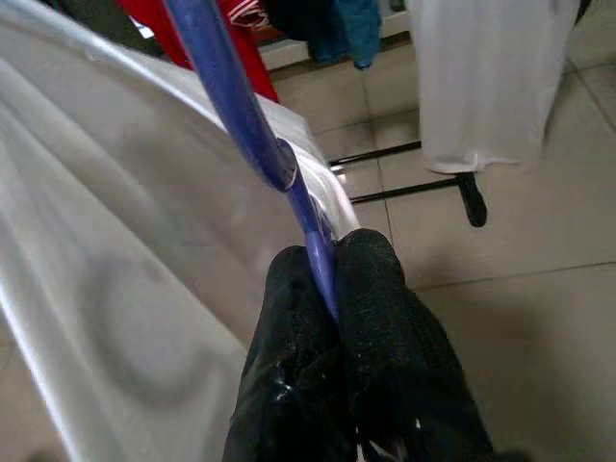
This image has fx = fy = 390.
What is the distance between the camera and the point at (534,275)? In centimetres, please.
~82 centimetres
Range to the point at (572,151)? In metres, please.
~0.96 metres
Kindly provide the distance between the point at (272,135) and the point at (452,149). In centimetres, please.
~81 centimetres
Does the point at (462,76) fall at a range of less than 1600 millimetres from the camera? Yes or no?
yes
